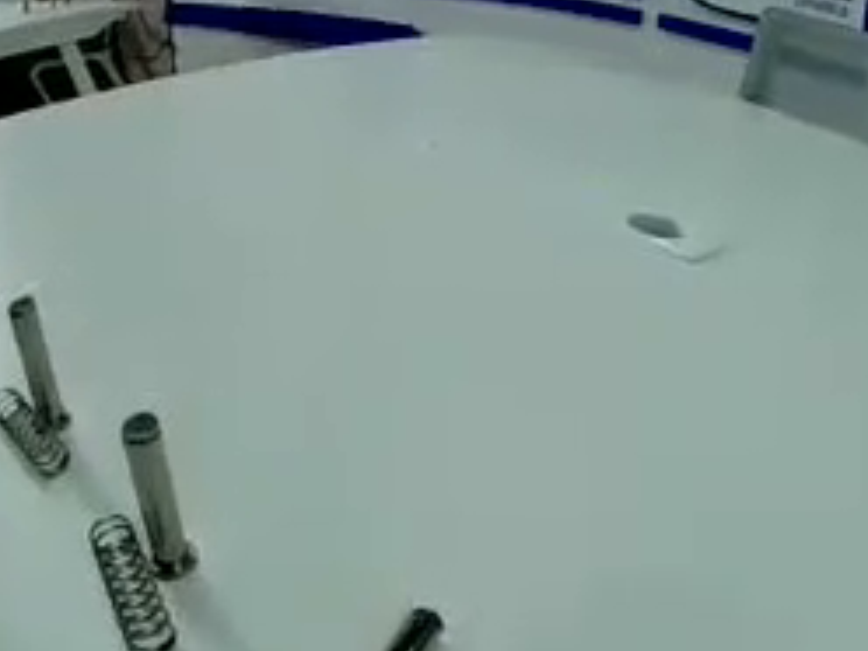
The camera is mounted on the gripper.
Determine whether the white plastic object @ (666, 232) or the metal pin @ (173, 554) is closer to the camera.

the metal pin

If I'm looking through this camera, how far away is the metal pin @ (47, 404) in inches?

roughly 11.1 in

